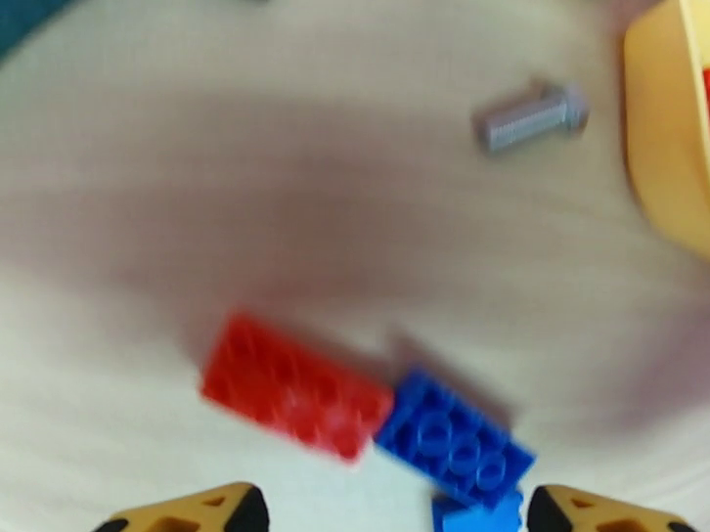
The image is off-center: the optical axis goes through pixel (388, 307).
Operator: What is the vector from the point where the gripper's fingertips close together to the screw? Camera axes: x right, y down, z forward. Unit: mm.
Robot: 52, -124, 57
